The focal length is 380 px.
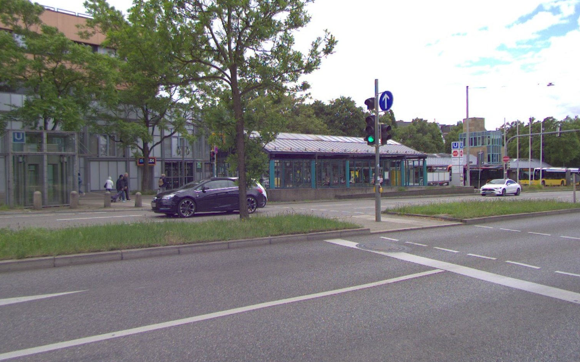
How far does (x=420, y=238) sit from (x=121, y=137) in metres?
26.9

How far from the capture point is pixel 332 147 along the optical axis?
2774 centimetres

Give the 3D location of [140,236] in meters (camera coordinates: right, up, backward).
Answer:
(-2.78, -0.99, -6.88)

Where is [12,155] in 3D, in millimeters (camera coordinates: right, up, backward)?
(-12941, 1133, -16781)

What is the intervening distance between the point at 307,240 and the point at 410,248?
203 cm

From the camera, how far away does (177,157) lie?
3647cm

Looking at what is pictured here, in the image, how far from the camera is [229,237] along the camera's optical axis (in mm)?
7636

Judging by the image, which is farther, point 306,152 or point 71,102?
point 306,152

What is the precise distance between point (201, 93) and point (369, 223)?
22.9 meters

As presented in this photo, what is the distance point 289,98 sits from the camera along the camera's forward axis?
36.6 m

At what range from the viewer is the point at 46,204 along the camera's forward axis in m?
16.9

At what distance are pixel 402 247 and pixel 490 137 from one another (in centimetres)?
6730

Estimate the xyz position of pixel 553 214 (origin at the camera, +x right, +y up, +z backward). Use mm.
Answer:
(9177, -1113, -14076)

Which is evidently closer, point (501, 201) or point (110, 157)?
point (501, 201)

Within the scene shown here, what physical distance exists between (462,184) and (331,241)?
31874 mm

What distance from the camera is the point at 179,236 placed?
7.12 meters

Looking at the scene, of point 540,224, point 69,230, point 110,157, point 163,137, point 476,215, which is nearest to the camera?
point 69,230

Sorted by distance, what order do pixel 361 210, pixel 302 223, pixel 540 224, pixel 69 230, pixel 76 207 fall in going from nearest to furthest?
1. pixel 69 230
2. pixel 302 223
3. pixel 540 224
4. pixel 361 210
5. pixel 76 207

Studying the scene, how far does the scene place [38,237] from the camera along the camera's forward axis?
6.07 m

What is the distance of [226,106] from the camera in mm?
9156

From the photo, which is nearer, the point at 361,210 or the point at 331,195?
the point at 361,210

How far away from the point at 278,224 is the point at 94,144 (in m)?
28.6

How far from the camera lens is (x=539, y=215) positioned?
13.7 meters
